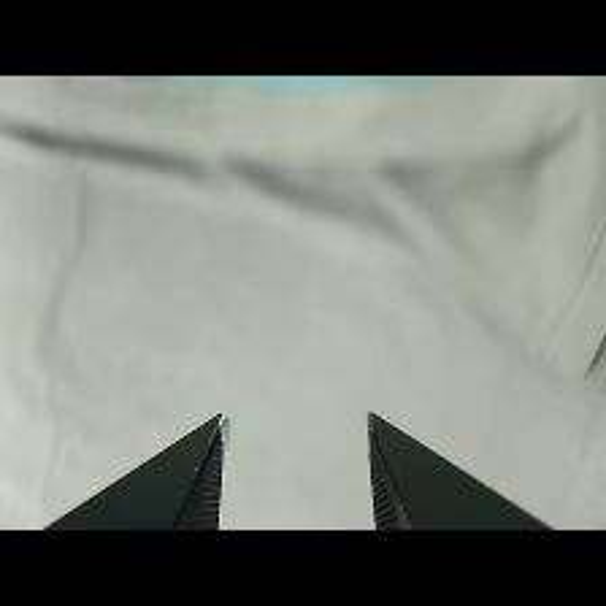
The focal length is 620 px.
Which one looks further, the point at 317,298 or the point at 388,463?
the point at 317,298

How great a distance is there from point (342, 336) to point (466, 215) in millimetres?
87

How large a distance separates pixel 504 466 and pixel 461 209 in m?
0.129

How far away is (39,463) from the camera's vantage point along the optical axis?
16.90 inches

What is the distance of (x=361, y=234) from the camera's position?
0.319 m

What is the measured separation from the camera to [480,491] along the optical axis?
0.116 metres

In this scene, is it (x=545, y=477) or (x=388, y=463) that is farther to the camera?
(x=545, y=477)

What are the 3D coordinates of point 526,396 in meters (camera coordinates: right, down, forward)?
(0.127, 0.029, 0.300)

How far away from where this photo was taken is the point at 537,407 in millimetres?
299

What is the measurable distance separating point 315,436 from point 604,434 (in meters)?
0.142

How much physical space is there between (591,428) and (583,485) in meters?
0.029

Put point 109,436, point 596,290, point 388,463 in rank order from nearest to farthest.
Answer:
1. point 388,463
2. point 596,290
3. point 109,436

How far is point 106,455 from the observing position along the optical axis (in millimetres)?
406

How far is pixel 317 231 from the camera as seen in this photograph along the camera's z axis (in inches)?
12.89

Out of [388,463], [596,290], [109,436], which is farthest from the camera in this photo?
[109,436]

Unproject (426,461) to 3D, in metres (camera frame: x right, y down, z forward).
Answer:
(0.034, 0.026, 0.131)

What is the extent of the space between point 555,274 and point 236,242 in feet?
0.534

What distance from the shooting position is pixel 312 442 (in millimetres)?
347

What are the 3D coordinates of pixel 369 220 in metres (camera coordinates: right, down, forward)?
(0.054, -0.059, 0.316)

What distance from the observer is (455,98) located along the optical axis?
0.953 feet

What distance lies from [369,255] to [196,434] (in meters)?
0.193

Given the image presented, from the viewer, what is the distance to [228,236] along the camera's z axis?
347 mm
